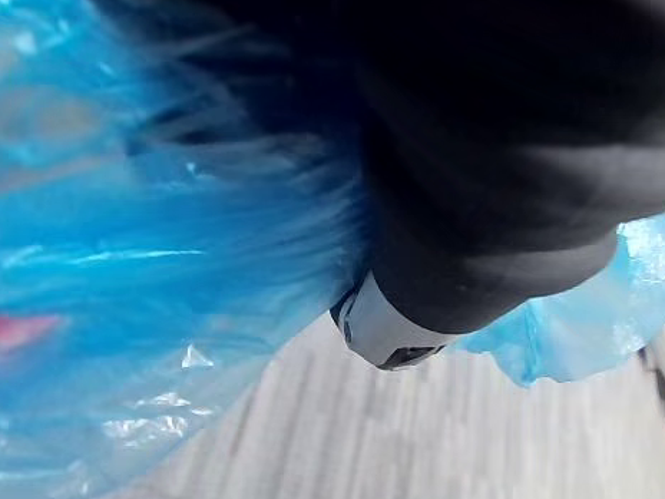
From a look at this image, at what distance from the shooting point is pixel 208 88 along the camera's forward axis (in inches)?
3.54

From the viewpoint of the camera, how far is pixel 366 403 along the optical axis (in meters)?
0.968

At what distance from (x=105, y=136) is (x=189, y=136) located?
0.016 metres

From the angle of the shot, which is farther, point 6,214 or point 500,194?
point 6,214

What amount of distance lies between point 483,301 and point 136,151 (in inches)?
2.97

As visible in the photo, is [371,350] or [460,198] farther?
[371,350]

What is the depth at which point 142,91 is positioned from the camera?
91 mm

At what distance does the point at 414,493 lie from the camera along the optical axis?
102.8 centimetres

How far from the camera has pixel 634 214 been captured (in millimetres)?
63

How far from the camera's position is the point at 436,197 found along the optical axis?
70 millimetres

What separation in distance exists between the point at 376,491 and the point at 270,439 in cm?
32.9

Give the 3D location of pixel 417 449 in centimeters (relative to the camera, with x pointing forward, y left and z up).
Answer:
(106.1, -21.7, -51.2)

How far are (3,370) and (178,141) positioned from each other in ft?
0.223

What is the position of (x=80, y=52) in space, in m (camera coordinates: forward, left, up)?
(0.088, 0.045, 0.035)

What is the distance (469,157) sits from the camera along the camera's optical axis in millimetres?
62

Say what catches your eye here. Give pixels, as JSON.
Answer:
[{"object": "blue bag", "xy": [89, 281]}]

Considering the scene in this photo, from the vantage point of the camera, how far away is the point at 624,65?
47mm

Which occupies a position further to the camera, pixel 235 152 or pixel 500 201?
pixel 235 152
